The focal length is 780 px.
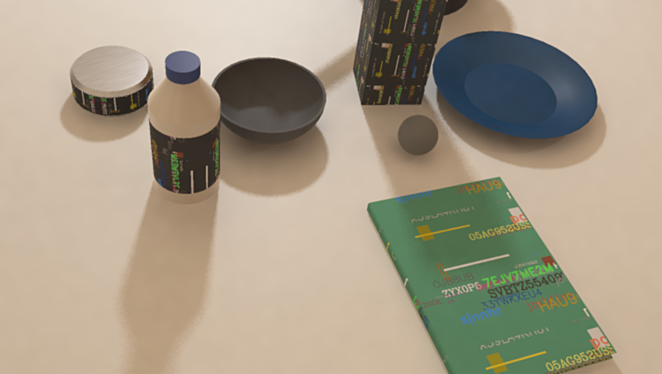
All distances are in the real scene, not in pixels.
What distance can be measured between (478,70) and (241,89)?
0.957 feet

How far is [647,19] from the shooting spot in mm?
1072

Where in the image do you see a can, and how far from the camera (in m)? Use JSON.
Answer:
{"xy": [112, 80], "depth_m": 0.816}

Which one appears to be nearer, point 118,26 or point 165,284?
point 165,284

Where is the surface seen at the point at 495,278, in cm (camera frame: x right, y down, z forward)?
(15.2, 8.5, 72.4)

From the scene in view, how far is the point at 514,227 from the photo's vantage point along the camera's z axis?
770 mm

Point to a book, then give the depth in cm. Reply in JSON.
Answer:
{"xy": [487, 283], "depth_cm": 71.9}

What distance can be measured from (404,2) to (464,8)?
10.92 inches

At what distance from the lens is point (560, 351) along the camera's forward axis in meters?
0.677

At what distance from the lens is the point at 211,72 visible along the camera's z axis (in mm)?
896

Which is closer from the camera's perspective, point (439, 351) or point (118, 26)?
point (439, 351)

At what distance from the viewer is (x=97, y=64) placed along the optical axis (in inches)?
32.74

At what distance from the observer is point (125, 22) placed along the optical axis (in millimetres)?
942

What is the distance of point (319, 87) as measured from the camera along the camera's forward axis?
84.1cm

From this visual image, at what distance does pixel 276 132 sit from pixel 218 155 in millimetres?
67

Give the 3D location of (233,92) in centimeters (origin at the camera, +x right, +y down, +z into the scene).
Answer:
(-10.7, -10.3, 85.4)

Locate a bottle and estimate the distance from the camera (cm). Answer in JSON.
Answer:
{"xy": [185, 132], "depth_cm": 68.9}

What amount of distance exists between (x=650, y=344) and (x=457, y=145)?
0.933ft

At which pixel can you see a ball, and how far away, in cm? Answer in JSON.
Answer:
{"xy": [418, 135], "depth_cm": 80.9}

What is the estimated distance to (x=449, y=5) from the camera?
3.335 feet

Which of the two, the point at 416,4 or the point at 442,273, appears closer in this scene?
the point at 442,273
